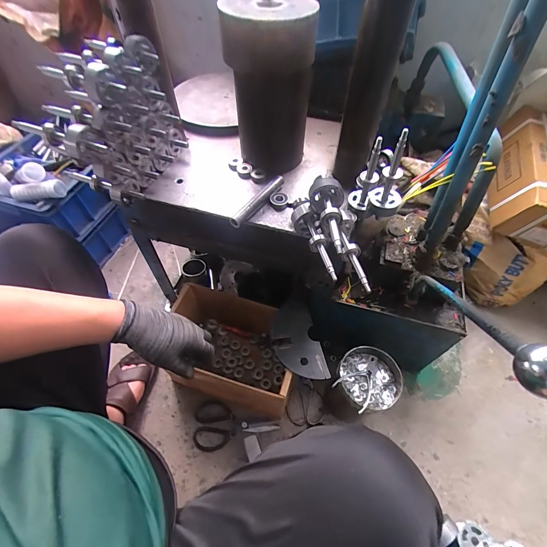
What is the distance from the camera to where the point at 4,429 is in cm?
28.9

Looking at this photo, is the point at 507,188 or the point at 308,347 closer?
the point at 308,347

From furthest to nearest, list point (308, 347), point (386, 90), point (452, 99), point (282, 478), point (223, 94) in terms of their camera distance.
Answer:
point (452, 99) → point (223, 94) → point (308, 347) → point (386, 90) → point (282, 478)

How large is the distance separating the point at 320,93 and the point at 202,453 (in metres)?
0.95

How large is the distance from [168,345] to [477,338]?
88.6 cm

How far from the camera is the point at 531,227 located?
778mm

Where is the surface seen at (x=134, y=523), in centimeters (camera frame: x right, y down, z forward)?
(-12.2, 22.0, 27.2)

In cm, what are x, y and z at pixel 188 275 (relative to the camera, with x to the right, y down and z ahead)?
(-25.1, 0.5, 90.5)

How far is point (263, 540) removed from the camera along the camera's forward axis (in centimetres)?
26.6

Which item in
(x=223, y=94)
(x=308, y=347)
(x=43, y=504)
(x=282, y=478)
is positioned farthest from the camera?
(x=223, y=94)

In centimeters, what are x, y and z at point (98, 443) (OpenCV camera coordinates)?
(-18.1, 17.6, 32.1)

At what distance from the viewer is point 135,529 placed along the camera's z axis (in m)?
0.27

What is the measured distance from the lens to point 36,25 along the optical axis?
0.89 meters

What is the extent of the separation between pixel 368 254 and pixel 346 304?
0.14m

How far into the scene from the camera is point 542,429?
747 millimetres

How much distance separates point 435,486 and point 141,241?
2.839ft

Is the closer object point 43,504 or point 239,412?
point 43,504

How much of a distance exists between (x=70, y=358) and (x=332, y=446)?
391 millimetres

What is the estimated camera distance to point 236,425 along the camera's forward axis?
753mm

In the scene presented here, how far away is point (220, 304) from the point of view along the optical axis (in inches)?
31.24

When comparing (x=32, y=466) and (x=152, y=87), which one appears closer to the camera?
(x=32, y=466)

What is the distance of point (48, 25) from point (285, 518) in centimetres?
125.0

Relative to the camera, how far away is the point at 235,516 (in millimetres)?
302
